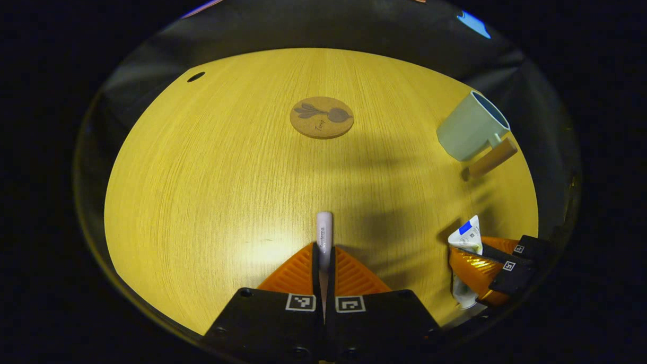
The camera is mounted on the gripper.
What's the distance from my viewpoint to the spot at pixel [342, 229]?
156 millimetres
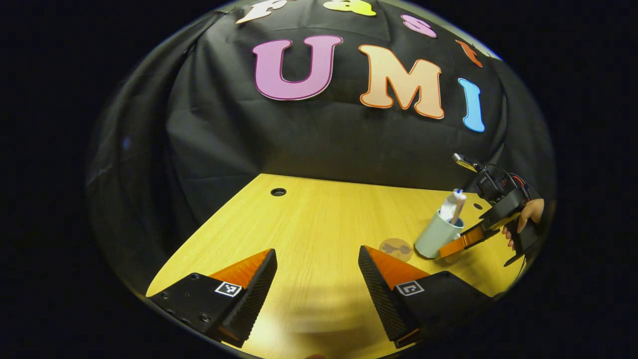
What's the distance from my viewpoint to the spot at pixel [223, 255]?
253 millimetres
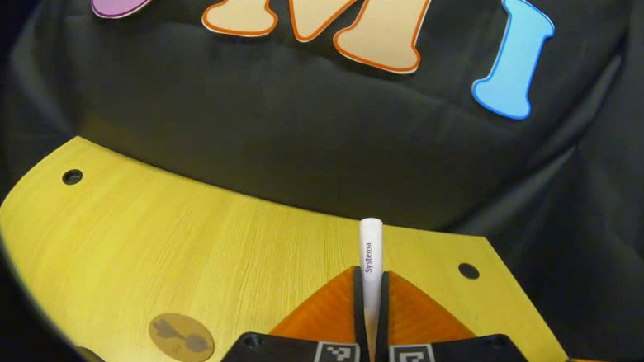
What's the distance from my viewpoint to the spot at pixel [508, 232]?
597 millimetres
